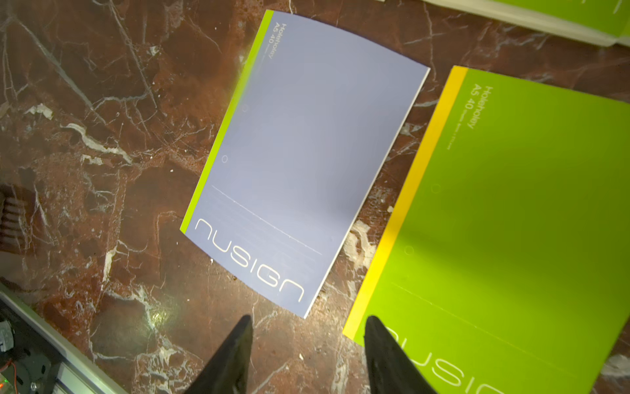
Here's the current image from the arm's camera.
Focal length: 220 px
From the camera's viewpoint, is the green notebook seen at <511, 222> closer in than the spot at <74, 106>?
Yes

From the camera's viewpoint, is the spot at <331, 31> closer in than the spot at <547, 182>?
No

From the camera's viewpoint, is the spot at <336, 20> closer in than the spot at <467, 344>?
No

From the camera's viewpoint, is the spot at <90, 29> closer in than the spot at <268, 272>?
No

